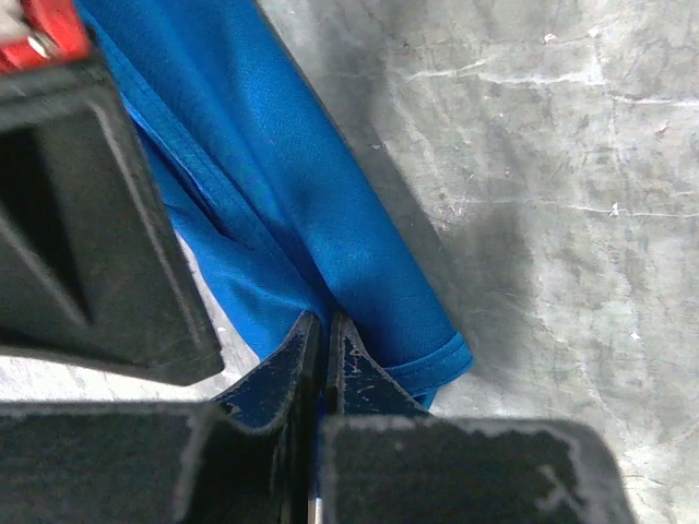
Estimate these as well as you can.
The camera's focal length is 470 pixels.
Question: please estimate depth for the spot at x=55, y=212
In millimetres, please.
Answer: 85

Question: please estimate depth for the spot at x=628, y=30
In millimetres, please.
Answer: 97

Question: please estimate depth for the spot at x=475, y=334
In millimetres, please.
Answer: 136

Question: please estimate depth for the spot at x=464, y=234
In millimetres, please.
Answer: 129

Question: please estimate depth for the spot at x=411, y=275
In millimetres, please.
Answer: 138

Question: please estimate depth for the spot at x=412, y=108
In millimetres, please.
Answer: 126

